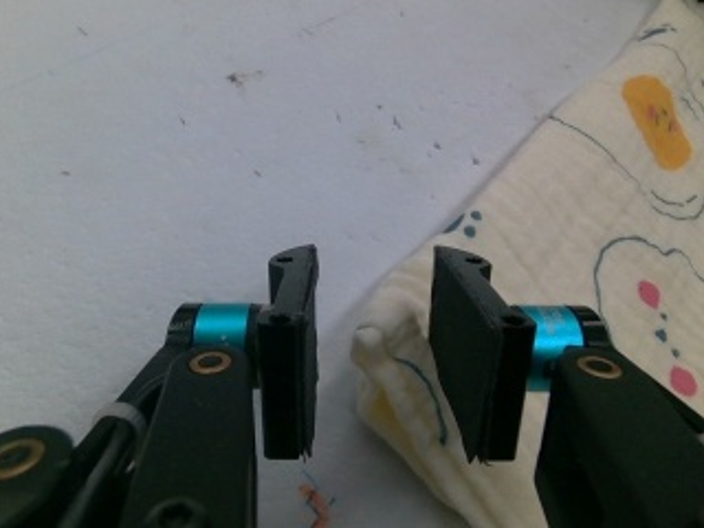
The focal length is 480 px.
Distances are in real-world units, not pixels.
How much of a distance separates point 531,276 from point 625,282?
0.037m

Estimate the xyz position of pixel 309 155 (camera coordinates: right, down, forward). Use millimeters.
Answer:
(-14, -35, 155)

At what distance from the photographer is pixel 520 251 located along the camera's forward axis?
12.8 cm

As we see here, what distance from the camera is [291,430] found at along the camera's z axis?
0.074 metres

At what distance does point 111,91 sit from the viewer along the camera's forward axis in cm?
15.2

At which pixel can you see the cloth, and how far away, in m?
(568, 273), 0.134 m

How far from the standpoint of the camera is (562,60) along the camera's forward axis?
21.2 centimetres

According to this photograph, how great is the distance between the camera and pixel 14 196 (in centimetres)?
12.6

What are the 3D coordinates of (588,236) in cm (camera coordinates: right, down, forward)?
(7.1, -0.8, 14.8)

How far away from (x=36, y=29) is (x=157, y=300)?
0.118 meters

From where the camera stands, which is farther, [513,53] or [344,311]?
[513,53]

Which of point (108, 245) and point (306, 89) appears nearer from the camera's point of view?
point (108, 245)

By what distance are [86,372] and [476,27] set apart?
8.04 inches

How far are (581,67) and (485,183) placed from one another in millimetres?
94

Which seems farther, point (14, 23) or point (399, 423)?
point (14, 23)

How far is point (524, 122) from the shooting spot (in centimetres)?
18.5

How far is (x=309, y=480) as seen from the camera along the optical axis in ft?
0.343

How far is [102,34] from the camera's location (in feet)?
0.545
